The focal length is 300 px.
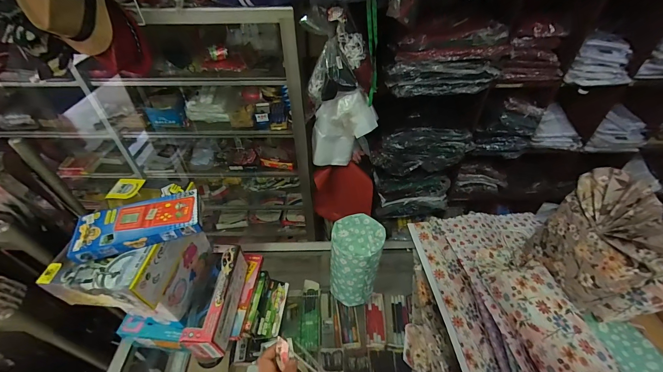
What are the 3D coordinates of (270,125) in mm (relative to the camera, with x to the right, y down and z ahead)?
(-248, -245, 1215)

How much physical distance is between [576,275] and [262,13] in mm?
997

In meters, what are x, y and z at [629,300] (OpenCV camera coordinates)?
(0.584, 0.225, 0.588)

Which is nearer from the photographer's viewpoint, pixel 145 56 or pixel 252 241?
pixel 145 56

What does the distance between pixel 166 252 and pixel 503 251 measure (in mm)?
717

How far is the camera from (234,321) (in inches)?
24.03

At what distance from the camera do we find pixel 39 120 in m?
1.176

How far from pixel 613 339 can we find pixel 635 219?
0.995 feet

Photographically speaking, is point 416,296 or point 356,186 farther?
point 356,186

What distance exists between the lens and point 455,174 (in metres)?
1.385

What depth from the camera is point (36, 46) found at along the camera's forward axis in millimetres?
840

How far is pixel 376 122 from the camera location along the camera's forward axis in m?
1.101

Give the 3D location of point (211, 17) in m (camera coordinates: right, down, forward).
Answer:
(-0.353, -0.494, 0.877)

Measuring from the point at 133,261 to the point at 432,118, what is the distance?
1122 mm

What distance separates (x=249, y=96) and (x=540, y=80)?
1118 mm

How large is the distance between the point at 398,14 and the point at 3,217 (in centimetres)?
91.1

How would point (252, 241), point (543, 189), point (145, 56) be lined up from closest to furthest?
point (145, 56) → point (543, 189) → point (252, 241)

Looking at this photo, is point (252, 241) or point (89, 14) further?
point (252, 241)

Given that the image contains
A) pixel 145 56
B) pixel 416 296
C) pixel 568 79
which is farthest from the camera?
pixel 568 79

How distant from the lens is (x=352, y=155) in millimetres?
1288

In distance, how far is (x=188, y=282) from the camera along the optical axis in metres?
0.590

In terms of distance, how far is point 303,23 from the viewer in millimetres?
903

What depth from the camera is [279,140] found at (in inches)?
56.32
